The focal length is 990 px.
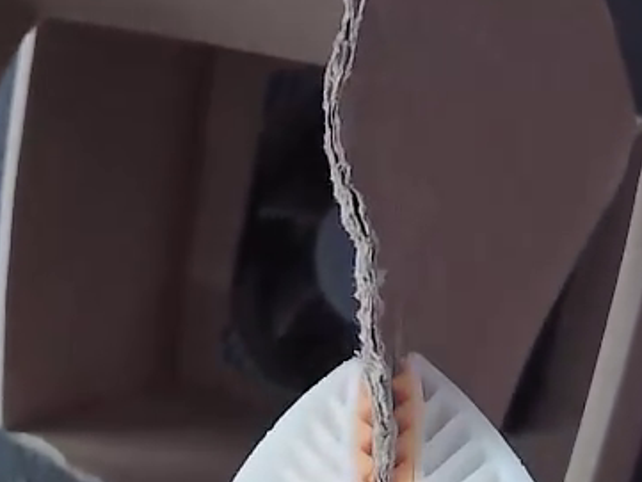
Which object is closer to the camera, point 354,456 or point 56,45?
point 354,456

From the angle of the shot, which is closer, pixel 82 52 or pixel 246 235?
pixel 82 52

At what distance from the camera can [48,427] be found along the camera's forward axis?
29.6cm

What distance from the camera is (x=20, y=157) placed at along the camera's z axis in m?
0.271

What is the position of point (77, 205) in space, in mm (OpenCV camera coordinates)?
(-76, -11, 295)

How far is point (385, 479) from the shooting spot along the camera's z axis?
12.0cm

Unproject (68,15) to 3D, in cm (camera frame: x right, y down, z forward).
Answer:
(-7.3, -6.4, 26.6)

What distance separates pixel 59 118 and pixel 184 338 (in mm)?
105

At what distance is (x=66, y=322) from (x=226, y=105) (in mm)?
93

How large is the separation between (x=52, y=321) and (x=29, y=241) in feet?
0.096

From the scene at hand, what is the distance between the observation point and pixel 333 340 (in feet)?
1.023

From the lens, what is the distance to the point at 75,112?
286mm

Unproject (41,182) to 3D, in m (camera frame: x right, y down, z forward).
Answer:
(-0.083, -0.017, 0.280)

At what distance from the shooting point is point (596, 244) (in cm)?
27.5

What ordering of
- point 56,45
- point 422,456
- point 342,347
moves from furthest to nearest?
point 342,347, point 56,45, point 422,456

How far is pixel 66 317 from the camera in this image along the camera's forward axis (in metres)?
0.301

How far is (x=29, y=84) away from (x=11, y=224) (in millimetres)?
41

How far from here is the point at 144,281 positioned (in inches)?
13.06

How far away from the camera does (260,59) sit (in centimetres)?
32.5

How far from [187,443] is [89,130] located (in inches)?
4.05

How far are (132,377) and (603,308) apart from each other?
0.529 feet

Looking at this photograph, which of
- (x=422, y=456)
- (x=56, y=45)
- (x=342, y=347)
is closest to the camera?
(x=422, y=456)

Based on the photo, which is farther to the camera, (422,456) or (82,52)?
(82,52)
